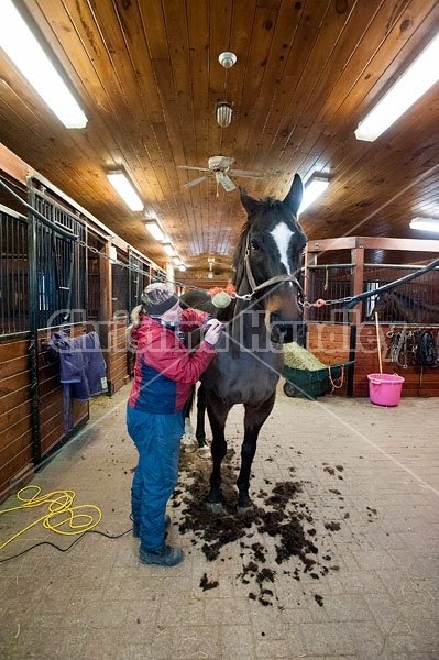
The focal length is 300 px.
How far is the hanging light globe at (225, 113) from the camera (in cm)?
276.6
